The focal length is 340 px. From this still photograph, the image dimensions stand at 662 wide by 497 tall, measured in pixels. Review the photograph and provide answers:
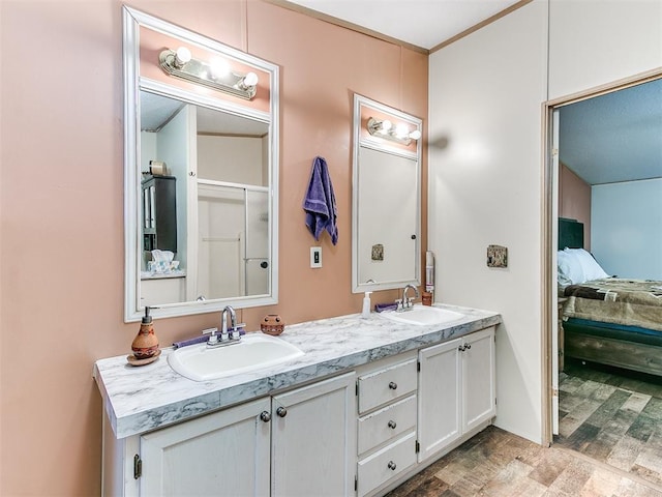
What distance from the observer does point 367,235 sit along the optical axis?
236cm

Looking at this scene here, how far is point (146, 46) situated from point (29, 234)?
0.93 m

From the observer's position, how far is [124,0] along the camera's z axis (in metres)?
1.46

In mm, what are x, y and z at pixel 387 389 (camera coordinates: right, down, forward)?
(272, 682, 1642)

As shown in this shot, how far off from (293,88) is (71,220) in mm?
1319

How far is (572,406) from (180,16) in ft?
11.8

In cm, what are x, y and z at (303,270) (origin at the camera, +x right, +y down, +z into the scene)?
(-16, 13, 203)

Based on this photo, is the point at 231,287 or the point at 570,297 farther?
the point at 570,297

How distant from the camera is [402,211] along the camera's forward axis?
2564 mm

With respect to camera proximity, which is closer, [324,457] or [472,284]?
[324,457]

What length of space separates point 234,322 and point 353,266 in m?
0.92

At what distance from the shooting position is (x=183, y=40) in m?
1.62

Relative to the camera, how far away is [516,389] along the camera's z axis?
7.38ft

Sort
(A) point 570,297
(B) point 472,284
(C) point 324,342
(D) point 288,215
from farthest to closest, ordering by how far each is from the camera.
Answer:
(A) point 570,297 → (B) point 472,284 → (D) point 288,215 → (C) point 324,342

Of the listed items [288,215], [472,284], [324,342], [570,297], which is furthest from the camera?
[570,297]

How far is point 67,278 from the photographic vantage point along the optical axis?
4.42 feet

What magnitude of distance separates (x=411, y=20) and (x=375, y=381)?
7.51ft

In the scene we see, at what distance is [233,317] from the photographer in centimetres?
161

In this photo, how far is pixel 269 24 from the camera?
6.23 ft

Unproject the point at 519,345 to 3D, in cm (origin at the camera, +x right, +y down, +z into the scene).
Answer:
(124, 63, 223)

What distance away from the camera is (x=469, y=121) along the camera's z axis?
2.48m

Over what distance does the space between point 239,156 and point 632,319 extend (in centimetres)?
357

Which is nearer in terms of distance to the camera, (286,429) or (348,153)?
(286,429)
